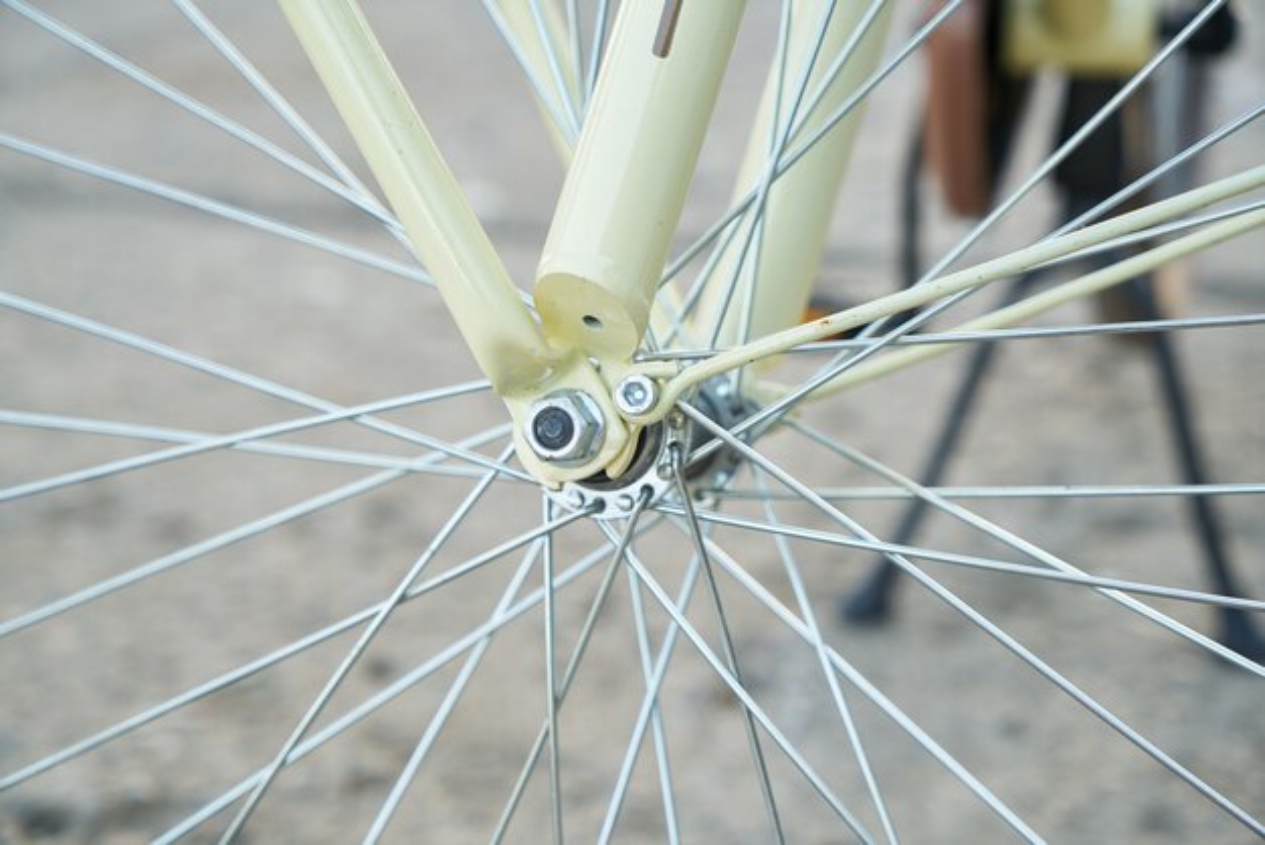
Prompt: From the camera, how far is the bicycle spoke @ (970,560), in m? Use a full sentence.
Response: From where the picture was taken, the bicycle spoke @ (970,560) is about 0.514 meters away.

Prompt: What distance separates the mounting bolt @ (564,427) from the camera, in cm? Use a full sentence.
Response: From the lens, the mounting bolt @ (564,427) is about 51.9 centimeters away.

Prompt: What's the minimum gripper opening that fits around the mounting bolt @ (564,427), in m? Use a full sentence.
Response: The width across the mounting bolt @ (564,427) works out to 0.017 meters.

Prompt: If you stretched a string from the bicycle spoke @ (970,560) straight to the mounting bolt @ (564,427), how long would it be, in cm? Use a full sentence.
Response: distance from the bicycle spoke @ (970,560) to the mounting bolt @ (564,427) is roughly 9.6 centimeters

